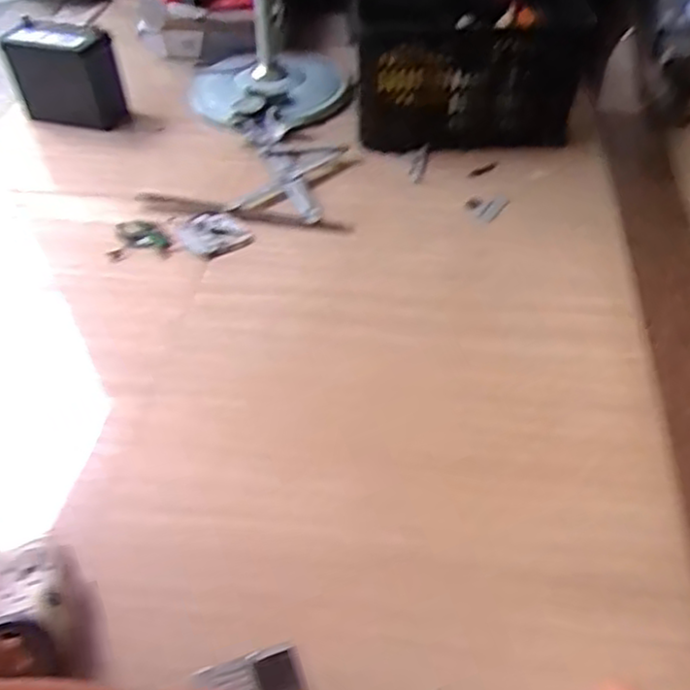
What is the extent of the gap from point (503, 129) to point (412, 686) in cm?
122.8

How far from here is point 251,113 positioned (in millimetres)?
1626

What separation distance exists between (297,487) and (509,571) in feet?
1.01

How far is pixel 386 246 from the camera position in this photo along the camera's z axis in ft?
4.53

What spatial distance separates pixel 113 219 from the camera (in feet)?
4.72

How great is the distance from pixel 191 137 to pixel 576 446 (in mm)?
1057

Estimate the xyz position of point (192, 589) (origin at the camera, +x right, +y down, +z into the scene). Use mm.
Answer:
(-190, 306, 901)

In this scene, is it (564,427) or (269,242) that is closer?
(564,427)

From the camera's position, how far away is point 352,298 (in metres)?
1.30

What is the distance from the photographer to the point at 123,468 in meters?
1.03

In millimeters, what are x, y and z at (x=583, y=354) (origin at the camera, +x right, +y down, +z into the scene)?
(393, 16, 1179)

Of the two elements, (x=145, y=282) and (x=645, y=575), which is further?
(x=145, y=282)

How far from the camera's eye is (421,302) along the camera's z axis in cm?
129.7

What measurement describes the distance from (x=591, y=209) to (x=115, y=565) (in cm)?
106.1

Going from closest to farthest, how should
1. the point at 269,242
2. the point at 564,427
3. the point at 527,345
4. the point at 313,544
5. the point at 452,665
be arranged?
the point at 452,665 → the point at 313,544 → the point at 564,427 → the point at 527,345 → the point at 269,242

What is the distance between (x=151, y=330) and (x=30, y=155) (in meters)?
0.60

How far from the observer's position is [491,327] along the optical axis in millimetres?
1251

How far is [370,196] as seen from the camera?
148.2cm

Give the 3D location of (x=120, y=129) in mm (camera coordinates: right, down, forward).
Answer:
(-495, -476, 1606)

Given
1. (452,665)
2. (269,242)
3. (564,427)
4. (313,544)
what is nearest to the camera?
(452,665)

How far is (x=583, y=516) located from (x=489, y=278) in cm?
51.1

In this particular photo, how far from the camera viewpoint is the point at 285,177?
1.47 metres

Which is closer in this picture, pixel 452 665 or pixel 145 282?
pixel 452 665
